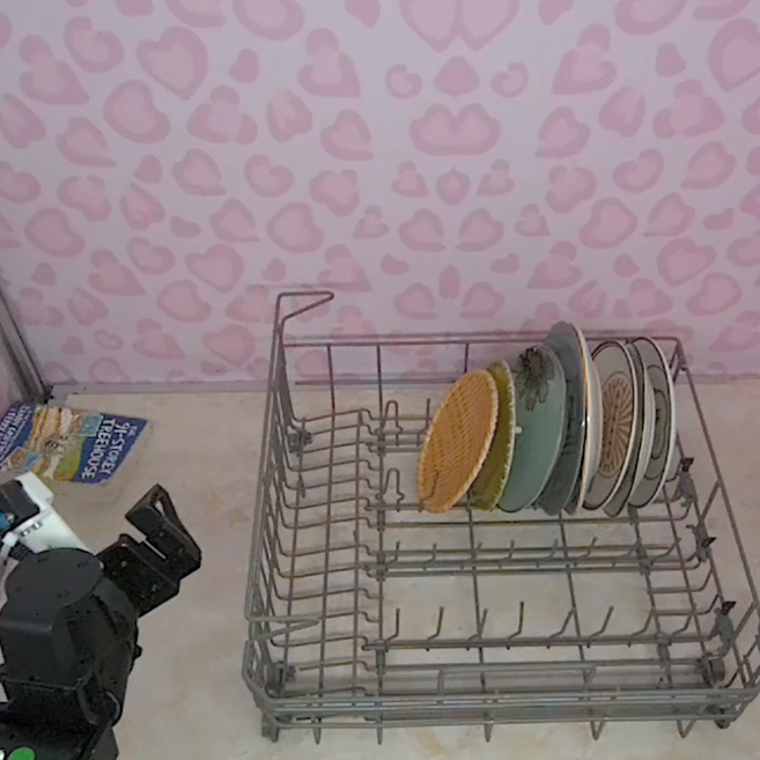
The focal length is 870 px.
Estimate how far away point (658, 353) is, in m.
0.943
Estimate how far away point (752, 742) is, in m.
0.915
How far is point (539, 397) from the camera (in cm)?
101.6
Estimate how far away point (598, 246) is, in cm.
109.6
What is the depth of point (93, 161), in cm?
99.6
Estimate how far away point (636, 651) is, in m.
0.957
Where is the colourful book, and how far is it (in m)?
(58, 445), 1.131 m
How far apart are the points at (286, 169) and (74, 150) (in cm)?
24.1
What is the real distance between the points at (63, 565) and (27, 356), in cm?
75.4
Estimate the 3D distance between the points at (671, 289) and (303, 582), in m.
0.618
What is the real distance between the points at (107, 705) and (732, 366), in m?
1.008
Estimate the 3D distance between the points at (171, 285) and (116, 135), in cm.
20.9
